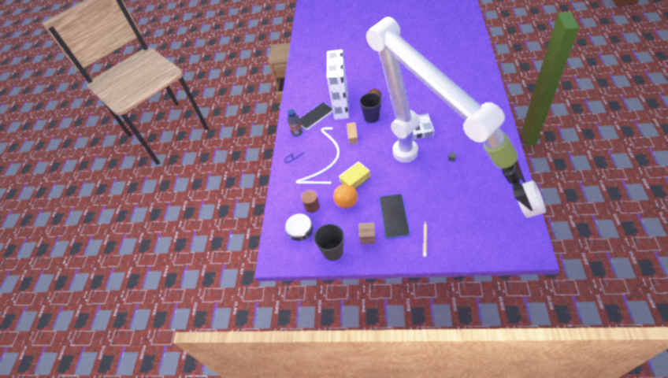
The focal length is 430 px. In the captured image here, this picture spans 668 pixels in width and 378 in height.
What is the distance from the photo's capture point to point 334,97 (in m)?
1.558

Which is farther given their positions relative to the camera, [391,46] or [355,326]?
[355,326]

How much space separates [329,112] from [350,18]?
64.0 centimetres

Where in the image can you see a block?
(352, 133)

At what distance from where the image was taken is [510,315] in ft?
6.138

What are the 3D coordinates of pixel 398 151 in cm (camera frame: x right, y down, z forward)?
(21.9, -12.8, 146.6)

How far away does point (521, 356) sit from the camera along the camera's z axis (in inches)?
32.12

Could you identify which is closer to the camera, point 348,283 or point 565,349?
point 565,349

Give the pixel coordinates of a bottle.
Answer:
(294, 123)

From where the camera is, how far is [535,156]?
235.6cm

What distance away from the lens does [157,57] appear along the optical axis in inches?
101.47

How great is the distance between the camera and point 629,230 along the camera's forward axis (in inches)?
80.00

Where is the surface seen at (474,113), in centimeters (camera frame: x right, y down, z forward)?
(32.5, -17.4, 99.2)

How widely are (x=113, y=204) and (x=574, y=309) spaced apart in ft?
8.135

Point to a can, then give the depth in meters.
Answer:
(298, 227), 1.337 meters

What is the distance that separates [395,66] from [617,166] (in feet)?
5.511

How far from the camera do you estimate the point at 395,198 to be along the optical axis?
1.387 metres

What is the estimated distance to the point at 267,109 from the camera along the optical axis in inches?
112.74

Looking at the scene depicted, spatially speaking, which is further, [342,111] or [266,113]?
[266,113]

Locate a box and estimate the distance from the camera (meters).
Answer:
(424, 127), 1.525 meters

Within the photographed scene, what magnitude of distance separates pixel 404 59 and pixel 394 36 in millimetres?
77
